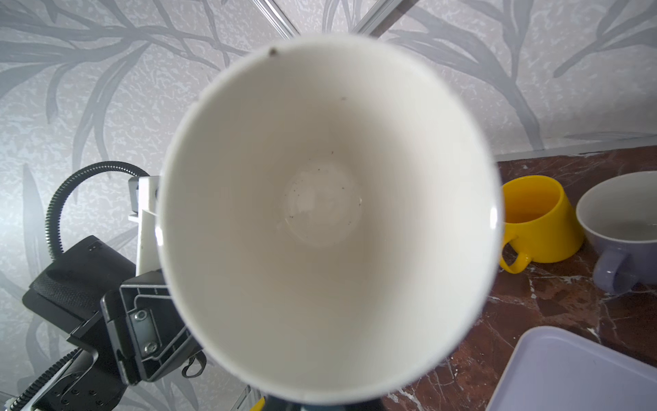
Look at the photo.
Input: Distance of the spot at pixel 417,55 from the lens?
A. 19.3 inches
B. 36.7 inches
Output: A.
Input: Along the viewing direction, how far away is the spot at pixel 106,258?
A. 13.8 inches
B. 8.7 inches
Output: B.
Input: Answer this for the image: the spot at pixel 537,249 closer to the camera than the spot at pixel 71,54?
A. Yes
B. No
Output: A.
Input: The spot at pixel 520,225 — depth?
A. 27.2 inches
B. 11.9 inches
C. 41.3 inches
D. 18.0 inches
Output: B.
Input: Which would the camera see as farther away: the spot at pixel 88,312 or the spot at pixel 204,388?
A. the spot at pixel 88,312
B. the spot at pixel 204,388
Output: B.
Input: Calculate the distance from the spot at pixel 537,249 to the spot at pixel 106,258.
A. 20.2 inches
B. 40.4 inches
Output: A.
